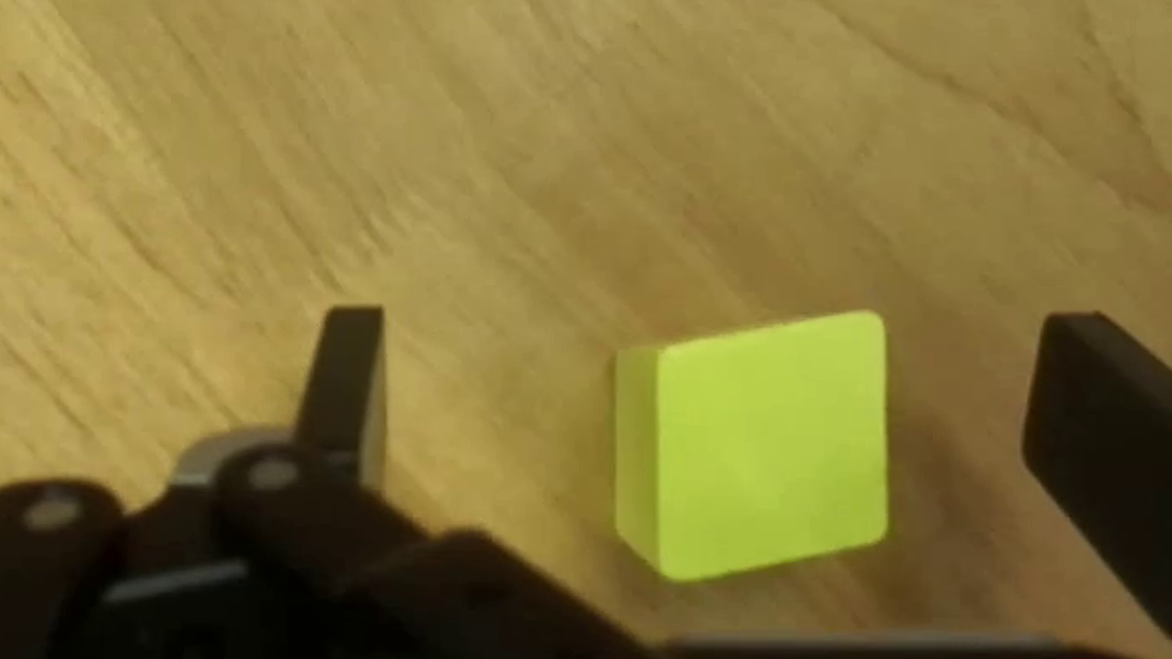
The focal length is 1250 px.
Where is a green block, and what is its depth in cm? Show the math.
Location: (752, 405)
Opposite edges: (734, 333), (774, 564)
Apparent size = sqrt((774 - 734)^2 + (564 - 333)^2) = 234 px
Real size: about 2.8 cm
Distance from the camera = focal length * real size / apparent size = 1250 * 2.8 / 234 = 15.0 cm
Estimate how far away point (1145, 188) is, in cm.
19.3
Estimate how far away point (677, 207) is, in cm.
19.0
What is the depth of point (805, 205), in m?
0.191
